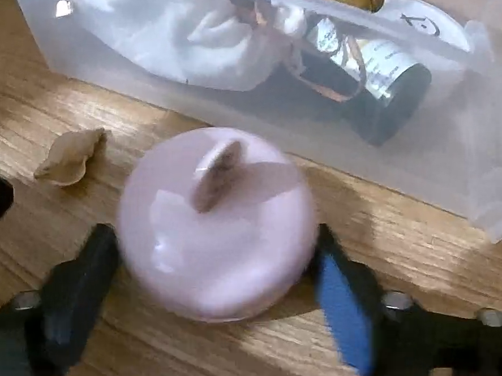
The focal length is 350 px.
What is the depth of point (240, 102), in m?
0.138
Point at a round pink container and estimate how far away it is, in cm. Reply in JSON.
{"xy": [215, 216], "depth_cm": 8.7}
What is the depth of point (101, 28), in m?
0.136
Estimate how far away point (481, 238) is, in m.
0.117
